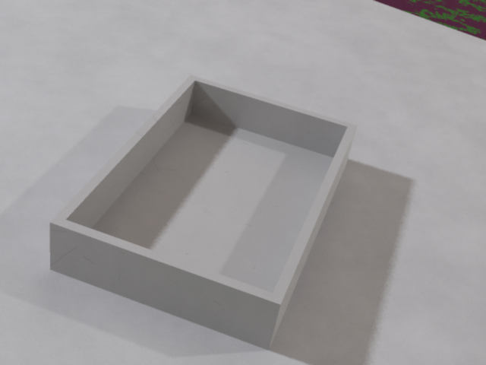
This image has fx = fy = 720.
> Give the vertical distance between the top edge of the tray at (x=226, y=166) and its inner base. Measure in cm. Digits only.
2.6
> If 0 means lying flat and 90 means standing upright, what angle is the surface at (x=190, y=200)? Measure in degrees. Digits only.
0
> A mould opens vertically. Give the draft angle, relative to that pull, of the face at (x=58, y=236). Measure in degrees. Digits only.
0
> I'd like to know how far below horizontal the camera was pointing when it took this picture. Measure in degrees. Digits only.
35
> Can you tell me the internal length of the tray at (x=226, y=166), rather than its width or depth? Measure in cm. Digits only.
16.9
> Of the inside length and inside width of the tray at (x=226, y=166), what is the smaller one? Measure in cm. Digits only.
10.7
